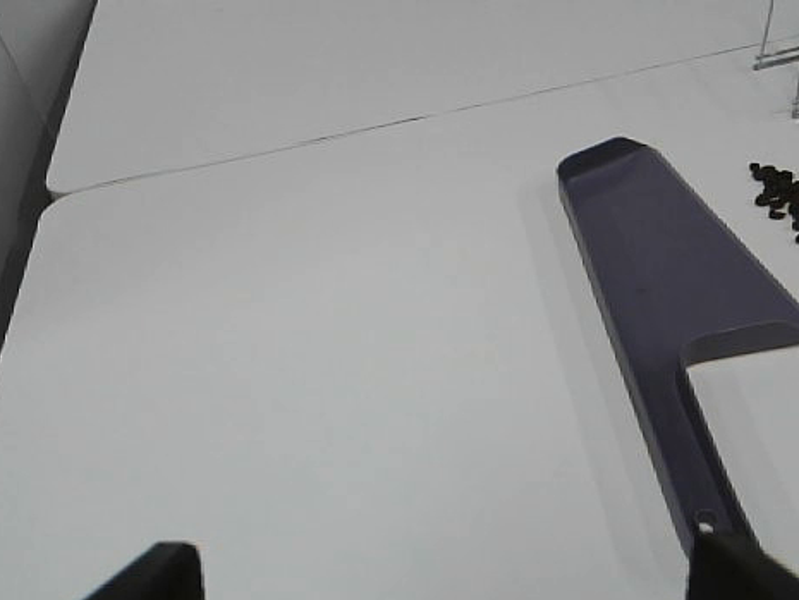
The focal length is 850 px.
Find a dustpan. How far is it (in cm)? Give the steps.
Position in the image: (674, 284)
Edge pixels: (616, 359), (792, 297)
Size in pixels = sqrt((792 - 616)^2 + (359 - 297)^2) = 187 px
True size: about 11.3 cm
Distance = focal length * true size / size in pixels = 850 * 11.3 / 187 = 51.4 cm
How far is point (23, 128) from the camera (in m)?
0.814
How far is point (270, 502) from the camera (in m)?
0.460
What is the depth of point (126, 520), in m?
0.467
